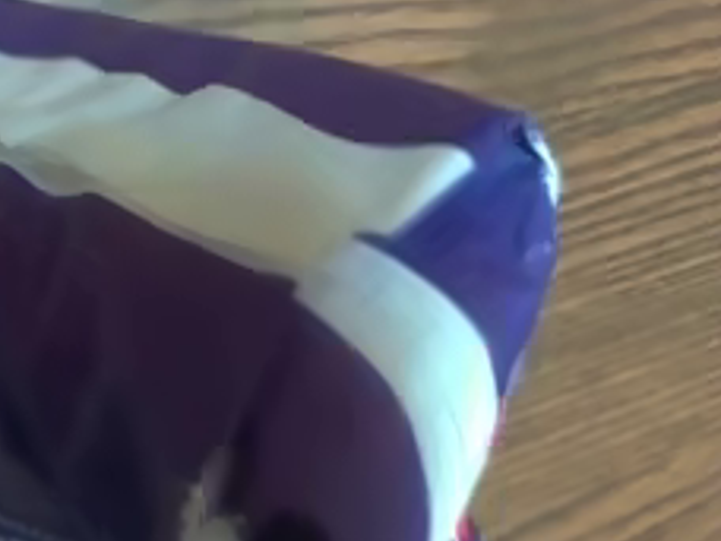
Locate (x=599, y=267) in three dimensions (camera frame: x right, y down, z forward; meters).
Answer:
(0.055, -0.001, 0.243)

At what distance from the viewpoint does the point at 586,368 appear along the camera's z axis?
9.67 inches

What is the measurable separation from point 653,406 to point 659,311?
0.024 m

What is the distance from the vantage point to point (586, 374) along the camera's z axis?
0.246 metres

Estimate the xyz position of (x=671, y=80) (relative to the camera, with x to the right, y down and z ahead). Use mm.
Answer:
(72, -44, 243)

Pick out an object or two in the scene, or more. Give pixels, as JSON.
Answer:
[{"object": "packet", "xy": [20, 340]}]

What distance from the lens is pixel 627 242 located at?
0.803 ft

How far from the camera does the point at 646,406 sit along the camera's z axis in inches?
10.01

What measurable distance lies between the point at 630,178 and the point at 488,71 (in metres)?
0.045

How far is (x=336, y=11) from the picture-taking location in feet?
0.687

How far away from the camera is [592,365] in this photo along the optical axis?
0.808 feet

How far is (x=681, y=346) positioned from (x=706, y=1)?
0.081 meters

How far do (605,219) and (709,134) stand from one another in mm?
34

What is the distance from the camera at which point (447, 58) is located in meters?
0.221

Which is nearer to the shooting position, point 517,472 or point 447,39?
point 447,39

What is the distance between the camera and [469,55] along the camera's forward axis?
8.76 inches
